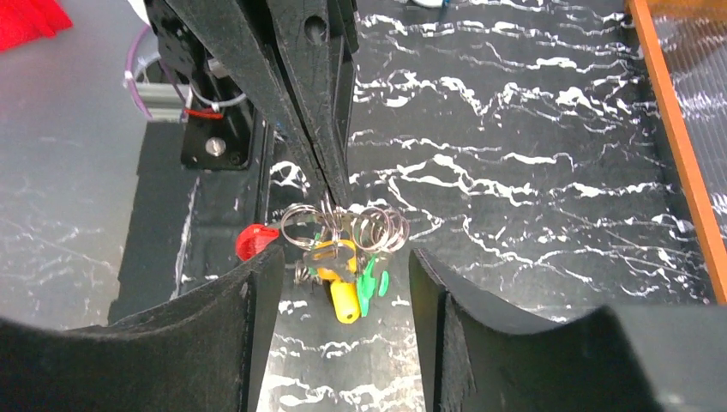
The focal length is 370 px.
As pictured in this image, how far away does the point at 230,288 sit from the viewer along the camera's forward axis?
95 millimetres

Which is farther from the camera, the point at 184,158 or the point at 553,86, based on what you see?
the point at 553,86

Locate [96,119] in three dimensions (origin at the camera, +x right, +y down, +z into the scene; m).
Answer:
(-0.285, -0.096, 0.392)

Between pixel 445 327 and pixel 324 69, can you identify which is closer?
pixel 445 327

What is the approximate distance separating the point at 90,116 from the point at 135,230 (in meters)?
0.146

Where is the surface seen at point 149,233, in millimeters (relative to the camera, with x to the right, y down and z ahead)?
(-204, 22, 352)

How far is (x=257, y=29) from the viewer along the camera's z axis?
5.13 inches

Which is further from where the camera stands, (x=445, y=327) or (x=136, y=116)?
(x=136, y=116)

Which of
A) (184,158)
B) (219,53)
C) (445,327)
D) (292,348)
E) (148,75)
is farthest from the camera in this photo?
(148,75)

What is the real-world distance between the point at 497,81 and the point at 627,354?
469mm

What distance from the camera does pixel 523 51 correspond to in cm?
46.9

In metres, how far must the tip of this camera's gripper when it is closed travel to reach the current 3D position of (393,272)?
0.215

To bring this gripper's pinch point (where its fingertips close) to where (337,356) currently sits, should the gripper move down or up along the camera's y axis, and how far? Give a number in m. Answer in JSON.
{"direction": "down", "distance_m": 0.112}

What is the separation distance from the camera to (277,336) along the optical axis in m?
0.329

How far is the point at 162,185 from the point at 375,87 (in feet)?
0.830

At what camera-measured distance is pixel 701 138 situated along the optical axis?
17.29 inches

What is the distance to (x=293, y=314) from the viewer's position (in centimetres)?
33.7

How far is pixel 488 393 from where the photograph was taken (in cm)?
6.2

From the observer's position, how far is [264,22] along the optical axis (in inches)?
5.14

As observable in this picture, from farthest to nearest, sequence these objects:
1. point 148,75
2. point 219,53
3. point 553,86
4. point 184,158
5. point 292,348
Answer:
point 553,86 → point 148,75 → point 184,158 → point 292,348 → point 219,53

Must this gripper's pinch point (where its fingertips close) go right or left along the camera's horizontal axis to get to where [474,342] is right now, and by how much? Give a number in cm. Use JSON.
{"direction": "right", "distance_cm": 2.8}

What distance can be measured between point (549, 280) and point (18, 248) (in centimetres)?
50.4

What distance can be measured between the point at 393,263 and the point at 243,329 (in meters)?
0.269

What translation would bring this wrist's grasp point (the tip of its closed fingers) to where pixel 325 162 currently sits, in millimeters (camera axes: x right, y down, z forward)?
(-9, -38, 10)

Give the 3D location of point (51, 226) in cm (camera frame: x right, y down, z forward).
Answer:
(-29.7, 1.6, 34.8)

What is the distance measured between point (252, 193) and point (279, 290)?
0.251 m

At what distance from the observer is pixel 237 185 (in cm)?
37.7
